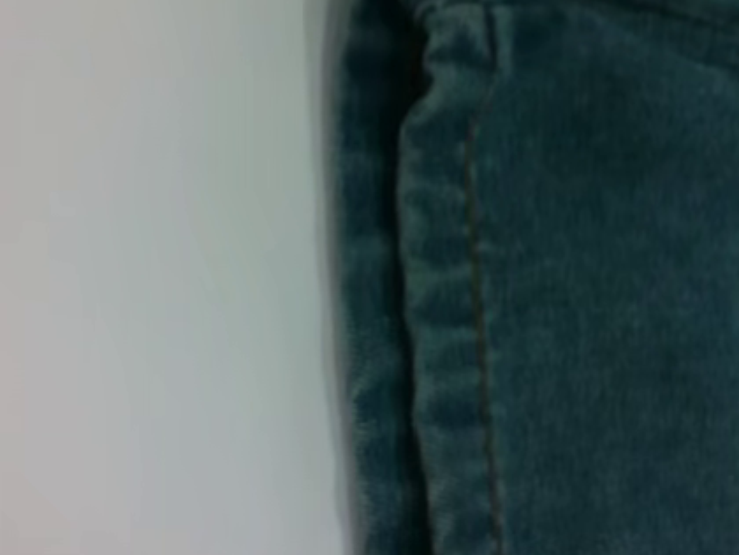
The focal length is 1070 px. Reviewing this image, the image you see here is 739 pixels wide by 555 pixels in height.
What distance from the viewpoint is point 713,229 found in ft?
0.714

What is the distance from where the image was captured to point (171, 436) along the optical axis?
0.161 meters

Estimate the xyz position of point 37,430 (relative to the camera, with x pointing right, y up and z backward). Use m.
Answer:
(-0.046, -0.021, -0.151)

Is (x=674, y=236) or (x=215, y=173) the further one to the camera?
(x=674, y=236)

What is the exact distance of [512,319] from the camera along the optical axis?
190 mm

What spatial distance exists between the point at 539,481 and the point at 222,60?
0.091m

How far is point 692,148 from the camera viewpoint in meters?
0.206

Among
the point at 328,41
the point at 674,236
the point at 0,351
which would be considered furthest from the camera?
the point at 674,236

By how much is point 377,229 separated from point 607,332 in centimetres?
5.3

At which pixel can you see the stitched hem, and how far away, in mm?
(468, 383), 184 mm

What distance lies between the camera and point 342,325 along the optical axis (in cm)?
17.7

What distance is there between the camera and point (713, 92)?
204mm

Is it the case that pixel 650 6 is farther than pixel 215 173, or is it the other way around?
pixel 650 6

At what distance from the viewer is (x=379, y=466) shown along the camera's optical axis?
177mm

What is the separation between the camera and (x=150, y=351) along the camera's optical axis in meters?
0.160

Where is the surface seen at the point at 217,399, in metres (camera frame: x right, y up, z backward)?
(-0.023, -0.019, -0.165)

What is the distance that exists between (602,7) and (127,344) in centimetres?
10.9

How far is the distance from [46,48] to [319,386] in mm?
66
